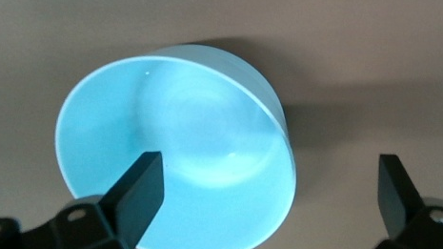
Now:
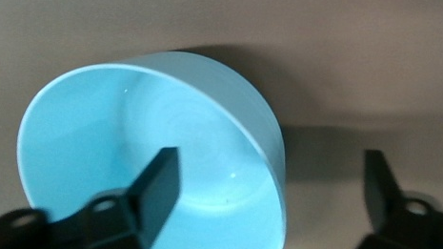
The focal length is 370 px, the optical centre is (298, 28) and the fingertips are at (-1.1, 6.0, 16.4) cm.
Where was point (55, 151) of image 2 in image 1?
[83, 139]
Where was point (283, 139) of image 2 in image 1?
[285, 116]
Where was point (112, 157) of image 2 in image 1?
[129, 141]
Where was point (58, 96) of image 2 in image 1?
[88, 90]
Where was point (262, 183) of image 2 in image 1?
[265, 154]
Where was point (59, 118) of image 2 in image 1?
[87, 109]
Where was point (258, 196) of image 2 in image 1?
[262, 165]
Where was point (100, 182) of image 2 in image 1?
[119, 163]
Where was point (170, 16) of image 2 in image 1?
[181, 8]
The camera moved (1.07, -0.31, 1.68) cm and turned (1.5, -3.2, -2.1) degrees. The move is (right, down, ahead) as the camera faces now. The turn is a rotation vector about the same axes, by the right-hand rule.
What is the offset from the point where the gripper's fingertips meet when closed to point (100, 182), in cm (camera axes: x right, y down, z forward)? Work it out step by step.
Match in image 1: (119, 163)
Lens distortion: small
Without the rotation = (119, 163) rotated by (-1.5, 3.2, 2.1) degrees = (137, 164)
Parallax in x = 137 - 100 = 37 px
Pixels from centre = 137 - 298 = -161 px
Depth = (focal length * move right - pixels from centre * move ahead) / parallax = (370 * 1.07 - (-161) * 1.68) / 37 = (395.9 - (-270.48)) / 37 = 666.38 / 37 = 18.0 cm
Right of the camera: about -9.8 cm
Down from the camera: about 7.6 cm
From the fingertips = (right, down, depth) - fingertips = (-9.8, 7.6, 18.0) - (-1.1, 6.0, 16.4) = (-8.7, 1.6, 1.6) cm
Would the fingertips close on that exact spot? no
